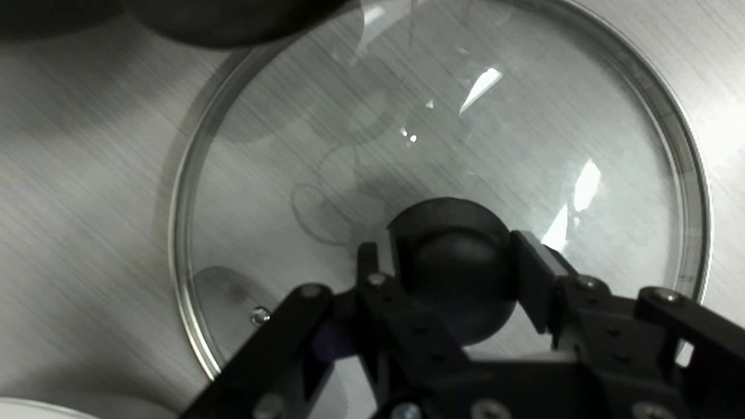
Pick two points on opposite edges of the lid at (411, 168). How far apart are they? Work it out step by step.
True span: about 24.1 cm
Edges: (174, 206), (686, 125)
Span in the image = sqrt((686 - 174)^2 + (206 - 125)^2) = 518 px
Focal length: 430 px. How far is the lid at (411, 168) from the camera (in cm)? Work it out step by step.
Depth = focal length * true span / span in the image = 430 * 24.1 / 518 = 20.0 cm
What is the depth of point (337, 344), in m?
0.12
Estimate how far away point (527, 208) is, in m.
0.20
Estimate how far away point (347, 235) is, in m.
0.21
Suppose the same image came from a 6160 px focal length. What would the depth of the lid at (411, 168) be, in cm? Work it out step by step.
Depth = focal length * true span / span in the image = 6160 * 24.1 / 518 = 286.6 cm
